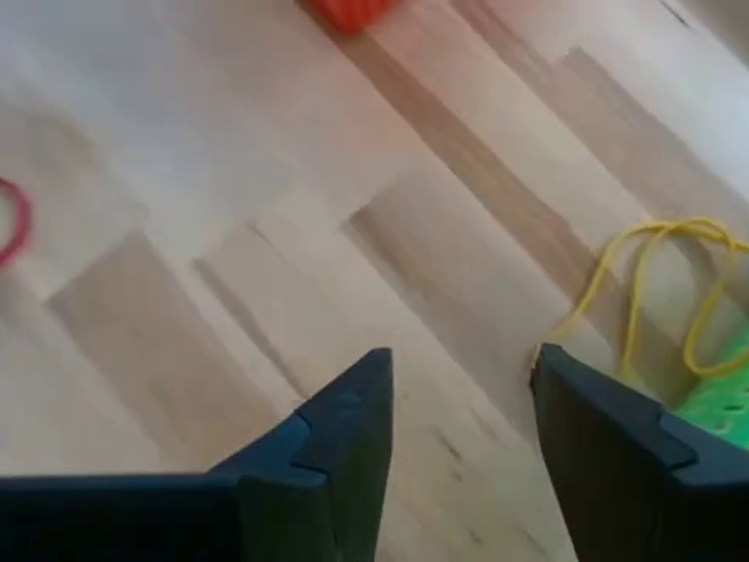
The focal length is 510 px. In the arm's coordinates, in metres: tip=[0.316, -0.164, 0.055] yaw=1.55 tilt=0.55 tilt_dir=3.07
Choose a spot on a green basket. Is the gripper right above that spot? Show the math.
Green basket: pixel (732, 405)
Where the gripper would land: (447, 371)
Error right in the picture: about 0.072 m
Error up in the picture: about -0.010 m
Picture right, in the arm's axes = (cos(yaw), sin(yaw)) = (cos(1.55), sin(1.55)) = (0.021, 1.000)
Picture up, in the arm's axes = (-sin(yaw), cos(yaw)) = (-1.000, 0.021)
Move = error right * picture right + error up * picture up = 0.072 * (0.021, 1.000) + (-0.010) * (-1.000, 0.021) = (0.012, 0.072) m
Target = tip + move = (0.316, -0.164) + (0.012, 0.072) = (0.328, -0.092) m
Length of the move = sqrt(0.012^2 + 0.072^2) = 0.073 m
Lined up (within 0.02 m)? 0.073 >= 0.02, so no
